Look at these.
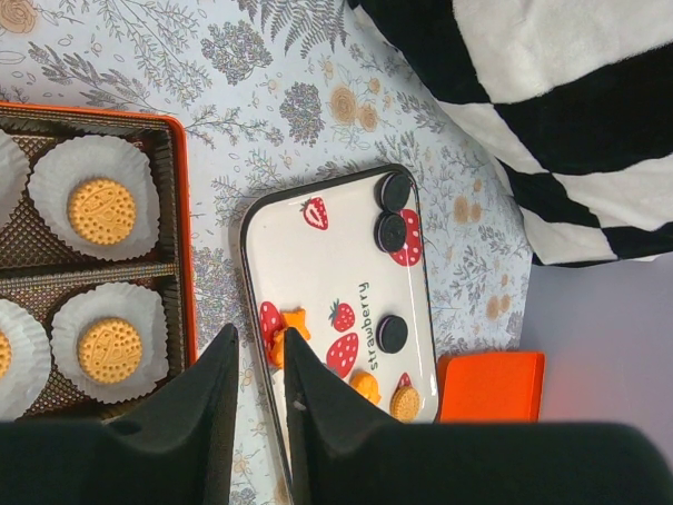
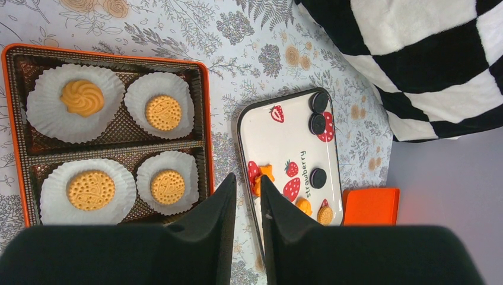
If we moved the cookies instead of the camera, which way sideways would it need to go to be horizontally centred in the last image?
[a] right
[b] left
a
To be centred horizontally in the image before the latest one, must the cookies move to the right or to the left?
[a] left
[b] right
b
